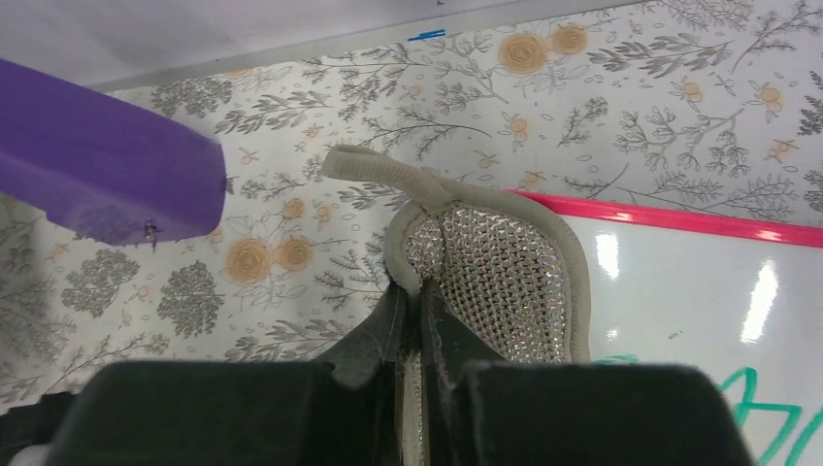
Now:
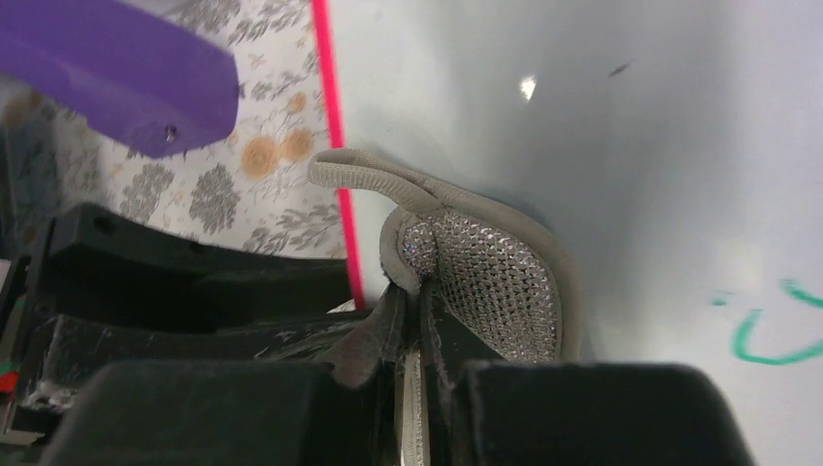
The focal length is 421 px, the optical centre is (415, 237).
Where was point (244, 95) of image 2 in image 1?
[232, 190]
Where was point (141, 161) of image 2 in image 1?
[94, 245]
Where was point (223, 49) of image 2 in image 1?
[209, 137]
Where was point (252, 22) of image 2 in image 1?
[245, 115]
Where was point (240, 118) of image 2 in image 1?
[226, 215]
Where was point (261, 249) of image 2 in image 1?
[247, 359]
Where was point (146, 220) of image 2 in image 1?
[98, 314]
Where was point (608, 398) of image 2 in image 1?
on the gripper
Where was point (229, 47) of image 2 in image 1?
[216, 135]
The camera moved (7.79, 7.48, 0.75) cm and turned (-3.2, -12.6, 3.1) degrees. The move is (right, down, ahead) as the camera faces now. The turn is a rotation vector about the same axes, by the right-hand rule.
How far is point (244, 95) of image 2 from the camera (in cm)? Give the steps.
Match in image 1: (232, 190)
Lens distortion: small
With the camera's turn undone = (232, 190) rotated by (3.2, 12.6, -3.1) degrees = (330, 177)
Shift in x = 330 − 244 = 86 px
Pixels from centre = 330 − 415 = -85 px
Depth = (focal length × move right − pixels from centre × move ahead) ÷ shift = (421 × 7.79 − (-85) × 0.75) ÷ 86 = (3279.59 − (-63.75)) ÷ 86 = 3343.34 ÷ 86 = 38.9 cm
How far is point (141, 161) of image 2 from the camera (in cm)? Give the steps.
Match in image 1: (94, 245)
Lens distortion: small
With the camera's turn undone = (94, 245) rotated by (3.2, 12.6, -3.1) degrees = (221, 235)
Shift in x = 221 − 141 = 80 px
Pixels from centre = 221 − 415 = -194 px
Depth = (focal length × move right − pixels from centre × move ahead) ÷ shift = (421 × 7.79 − (-194) × 0.75) ÷ 80 = (3279.59 − (-145.5)) ÷ 80 = 3425.09 ÷ 80 = 42.8 cm
